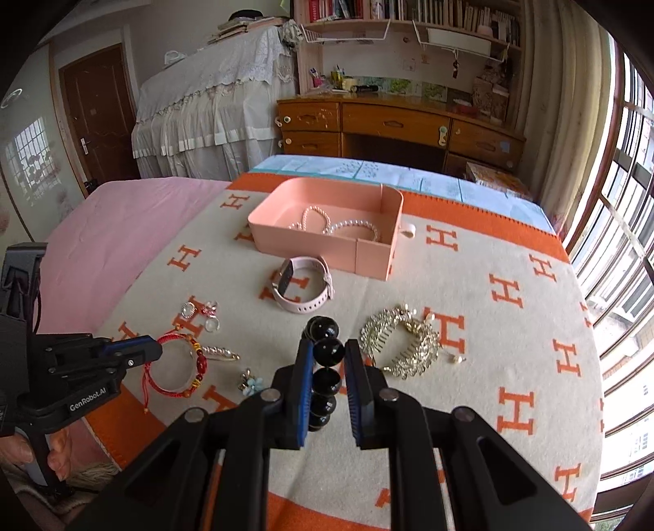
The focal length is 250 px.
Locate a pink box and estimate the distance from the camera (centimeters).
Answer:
(286, 239), 27.9 centimeters

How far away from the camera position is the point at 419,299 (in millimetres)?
252

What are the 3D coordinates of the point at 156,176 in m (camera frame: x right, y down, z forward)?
(-1.459, -0.894, 1.623)

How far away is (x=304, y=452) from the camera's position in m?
0.160

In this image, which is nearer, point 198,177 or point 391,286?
point 391,286

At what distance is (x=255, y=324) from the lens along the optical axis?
0.241 m

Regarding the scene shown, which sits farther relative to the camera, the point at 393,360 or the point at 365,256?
the point at 365,256

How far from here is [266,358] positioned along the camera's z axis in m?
0.217

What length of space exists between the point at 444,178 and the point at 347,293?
36.7cm

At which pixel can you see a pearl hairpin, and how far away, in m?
[221, 352], 0.219 m

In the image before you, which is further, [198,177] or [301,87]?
[198,177]

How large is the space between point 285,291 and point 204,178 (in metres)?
1.519

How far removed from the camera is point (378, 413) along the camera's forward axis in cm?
7.4

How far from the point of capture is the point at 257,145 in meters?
1.173

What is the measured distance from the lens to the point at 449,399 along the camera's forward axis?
179 mm

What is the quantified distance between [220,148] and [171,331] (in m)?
1.364

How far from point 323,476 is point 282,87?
1.579 meters

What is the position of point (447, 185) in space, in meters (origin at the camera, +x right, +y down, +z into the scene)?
(0.235, -0.189, 0.427)

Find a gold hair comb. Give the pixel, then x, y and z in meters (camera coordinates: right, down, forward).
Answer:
(403, 341), at (0.070, 0.056, 0.221)

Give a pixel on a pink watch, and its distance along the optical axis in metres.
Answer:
(305, 286), 0.272 metres

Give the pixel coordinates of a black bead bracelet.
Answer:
(327, 353)

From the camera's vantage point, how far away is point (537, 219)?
1.168ft

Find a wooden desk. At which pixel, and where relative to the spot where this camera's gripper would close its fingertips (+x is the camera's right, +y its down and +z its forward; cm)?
(393, 123), offset (28.1, -72.7, 77.6)
